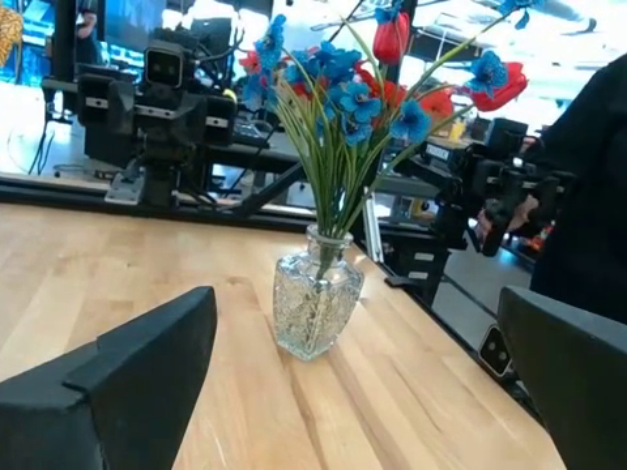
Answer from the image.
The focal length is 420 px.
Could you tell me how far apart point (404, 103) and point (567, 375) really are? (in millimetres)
Roughly 309mm in a straight line.
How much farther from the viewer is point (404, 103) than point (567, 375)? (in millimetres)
Around 275mm deeper.
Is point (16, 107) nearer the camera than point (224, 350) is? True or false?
false
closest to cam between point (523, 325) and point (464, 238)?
Point (523, 325) is the nearer one.
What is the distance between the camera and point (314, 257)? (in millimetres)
I'd say 399mm.
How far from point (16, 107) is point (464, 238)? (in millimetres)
My estimate is 4414mm.
